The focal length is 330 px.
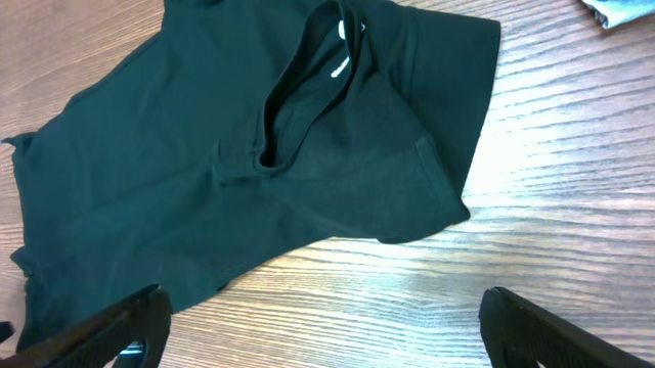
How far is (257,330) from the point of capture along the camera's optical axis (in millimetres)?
298

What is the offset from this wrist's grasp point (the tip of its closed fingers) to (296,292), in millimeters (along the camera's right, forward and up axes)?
(-24, 191, -60)

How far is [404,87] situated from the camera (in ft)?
0.795

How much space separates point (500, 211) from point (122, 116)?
0.409m

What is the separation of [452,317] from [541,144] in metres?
0.133

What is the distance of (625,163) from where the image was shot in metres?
0.199

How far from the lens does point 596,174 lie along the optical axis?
0.205 m

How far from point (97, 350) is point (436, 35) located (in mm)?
259

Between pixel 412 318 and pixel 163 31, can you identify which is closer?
pixel 412 318

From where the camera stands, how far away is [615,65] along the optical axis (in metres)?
0.204

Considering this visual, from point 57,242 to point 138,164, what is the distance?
177mm

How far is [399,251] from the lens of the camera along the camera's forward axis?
25.1cm

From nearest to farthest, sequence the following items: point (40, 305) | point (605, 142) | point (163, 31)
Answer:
point (605, 142), point (163, 31), point (40, 305)

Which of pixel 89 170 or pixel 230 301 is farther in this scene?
pixel 89 170

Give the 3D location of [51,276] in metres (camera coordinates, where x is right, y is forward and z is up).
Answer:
(-0.357, 0.431, -0.124)

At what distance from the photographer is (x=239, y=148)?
263 mm

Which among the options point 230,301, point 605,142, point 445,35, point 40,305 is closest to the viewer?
point 605,142

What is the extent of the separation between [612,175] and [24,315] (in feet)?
2.186

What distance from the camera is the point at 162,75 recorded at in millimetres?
368

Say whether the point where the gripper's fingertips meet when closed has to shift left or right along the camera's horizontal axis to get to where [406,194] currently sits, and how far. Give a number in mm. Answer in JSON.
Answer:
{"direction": "right", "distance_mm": 50}

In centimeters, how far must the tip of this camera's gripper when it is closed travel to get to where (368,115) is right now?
14.6

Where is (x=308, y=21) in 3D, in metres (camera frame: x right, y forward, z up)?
(-0.012, 0.251, 0.122)

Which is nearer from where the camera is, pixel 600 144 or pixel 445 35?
pixel 600 144

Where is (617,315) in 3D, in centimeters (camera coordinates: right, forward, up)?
(17.5, 19.6, -7.9)

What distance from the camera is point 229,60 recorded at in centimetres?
32.9

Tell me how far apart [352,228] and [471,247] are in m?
0.086

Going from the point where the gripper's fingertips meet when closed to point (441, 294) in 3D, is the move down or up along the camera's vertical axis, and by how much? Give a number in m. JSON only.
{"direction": "down", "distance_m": 0.046}
